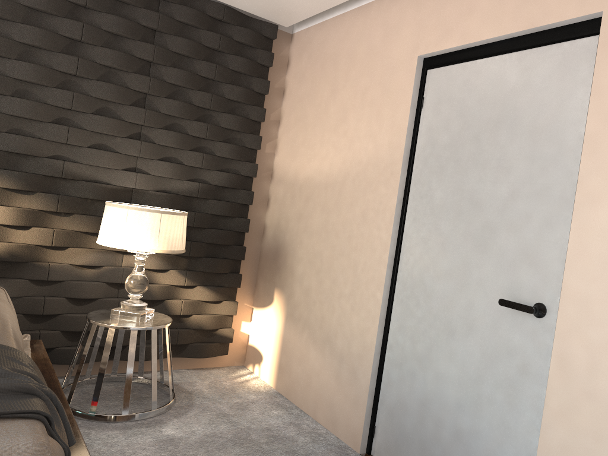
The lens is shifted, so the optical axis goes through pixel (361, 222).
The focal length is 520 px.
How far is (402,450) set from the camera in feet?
8.37

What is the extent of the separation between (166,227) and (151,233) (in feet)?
0.28

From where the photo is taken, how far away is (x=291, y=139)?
3.71m

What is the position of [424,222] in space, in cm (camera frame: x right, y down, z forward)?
(32, 0, 260)

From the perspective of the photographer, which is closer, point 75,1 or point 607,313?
point 607,313

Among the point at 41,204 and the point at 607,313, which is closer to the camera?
the point at 607,313

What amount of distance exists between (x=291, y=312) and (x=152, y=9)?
6.86 feet

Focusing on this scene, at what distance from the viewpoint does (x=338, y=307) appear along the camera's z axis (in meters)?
3.02

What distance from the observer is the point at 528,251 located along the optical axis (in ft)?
6.91

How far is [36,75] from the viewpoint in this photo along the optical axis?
2.87 m

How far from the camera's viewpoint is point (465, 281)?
235cm

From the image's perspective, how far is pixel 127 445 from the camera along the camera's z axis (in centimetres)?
245

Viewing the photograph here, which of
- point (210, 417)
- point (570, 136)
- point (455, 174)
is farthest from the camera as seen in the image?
point (210, 417)

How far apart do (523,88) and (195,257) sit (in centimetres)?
239

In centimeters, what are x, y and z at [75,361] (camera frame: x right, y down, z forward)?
(-162, 79, 295)

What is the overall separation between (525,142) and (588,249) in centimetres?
56

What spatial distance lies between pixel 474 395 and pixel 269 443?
113cm

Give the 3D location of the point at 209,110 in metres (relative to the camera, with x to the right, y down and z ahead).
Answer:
(-1.02, -0.76, 3.52)

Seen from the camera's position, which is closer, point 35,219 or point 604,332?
point 604,332

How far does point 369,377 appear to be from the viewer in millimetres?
2730

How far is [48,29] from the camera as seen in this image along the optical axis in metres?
2.92

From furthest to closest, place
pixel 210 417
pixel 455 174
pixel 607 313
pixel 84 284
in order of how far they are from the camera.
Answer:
1. pixel 84 284
2. pixel 210 417
3. pixel 455 174
4. pixel 607 313

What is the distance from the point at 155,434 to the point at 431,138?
2.03 m
